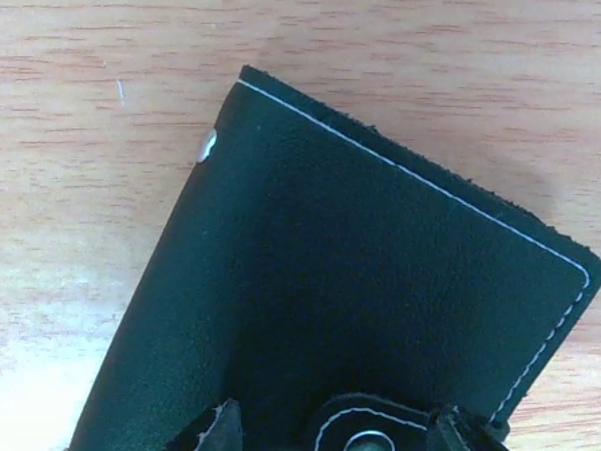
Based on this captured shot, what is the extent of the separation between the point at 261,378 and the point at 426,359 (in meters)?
0.03

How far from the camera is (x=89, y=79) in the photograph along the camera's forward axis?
10.4 centimetres

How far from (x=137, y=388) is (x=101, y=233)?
0.03 m

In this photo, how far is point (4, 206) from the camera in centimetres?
10.8

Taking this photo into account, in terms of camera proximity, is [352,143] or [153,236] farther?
[153,236]

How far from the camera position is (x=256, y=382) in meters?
0.10

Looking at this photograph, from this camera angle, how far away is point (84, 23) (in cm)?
10.2

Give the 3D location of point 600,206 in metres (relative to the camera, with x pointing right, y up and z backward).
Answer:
(0.067, 0.004, -0.113)

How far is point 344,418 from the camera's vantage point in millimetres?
93

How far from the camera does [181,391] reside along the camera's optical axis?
9.6 centimetres

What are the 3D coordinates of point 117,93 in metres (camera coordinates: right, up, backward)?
(-0.035, 0.025, -0.104)

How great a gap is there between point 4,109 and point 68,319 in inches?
1.71

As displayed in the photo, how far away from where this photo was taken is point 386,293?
92mm

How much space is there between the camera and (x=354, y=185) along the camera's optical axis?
0.09 m

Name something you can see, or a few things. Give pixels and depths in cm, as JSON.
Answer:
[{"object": "card holder", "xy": [348, 264], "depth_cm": 9.2}]

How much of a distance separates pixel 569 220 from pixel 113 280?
99mm
